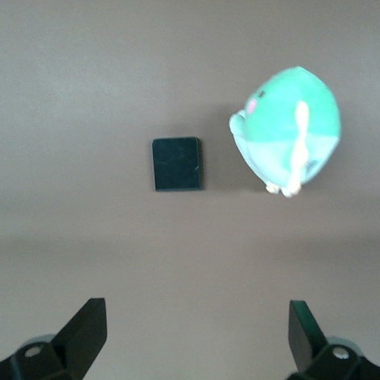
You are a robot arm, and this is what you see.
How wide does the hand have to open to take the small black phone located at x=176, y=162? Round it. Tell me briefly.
About 8 cm across.
